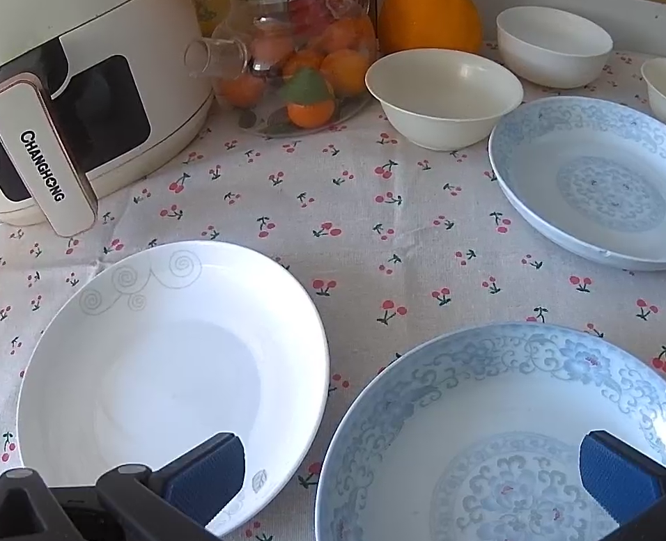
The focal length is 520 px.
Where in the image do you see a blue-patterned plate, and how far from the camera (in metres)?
(485, 441), 0.222 metres

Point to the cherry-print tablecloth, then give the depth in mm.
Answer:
(416, 232), 320 mm

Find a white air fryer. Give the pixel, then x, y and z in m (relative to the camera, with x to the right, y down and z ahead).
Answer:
[25,51], at (-0.204, -0.144, 0.272)

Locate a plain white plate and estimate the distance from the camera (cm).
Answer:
(164,379), 27.1 cm

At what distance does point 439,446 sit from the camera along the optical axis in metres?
0.223

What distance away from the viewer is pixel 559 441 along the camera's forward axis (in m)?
0.216

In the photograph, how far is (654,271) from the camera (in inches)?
11.13

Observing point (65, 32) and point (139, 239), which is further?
point (139, 239)

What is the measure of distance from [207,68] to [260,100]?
0.164 feet

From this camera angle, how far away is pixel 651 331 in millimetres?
256

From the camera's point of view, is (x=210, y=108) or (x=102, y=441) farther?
(x=210, y=108)

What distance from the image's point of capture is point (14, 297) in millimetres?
332

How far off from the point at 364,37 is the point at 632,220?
248 millimetres

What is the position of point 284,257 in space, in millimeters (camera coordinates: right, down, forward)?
(-30, -8, 318)

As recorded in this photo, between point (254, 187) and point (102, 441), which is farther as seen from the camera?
point (254, 187)

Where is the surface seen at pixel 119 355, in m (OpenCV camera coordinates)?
(-0.127, 0.047, 0.285)

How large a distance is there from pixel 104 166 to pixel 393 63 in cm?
23.5

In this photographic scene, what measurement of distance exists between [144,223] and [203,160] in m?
0.073

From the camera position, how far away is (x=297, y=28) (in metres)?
0.356

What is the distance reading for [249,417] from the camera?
9.86 inches

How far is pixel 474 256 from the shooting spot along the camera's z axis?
11.99 inches
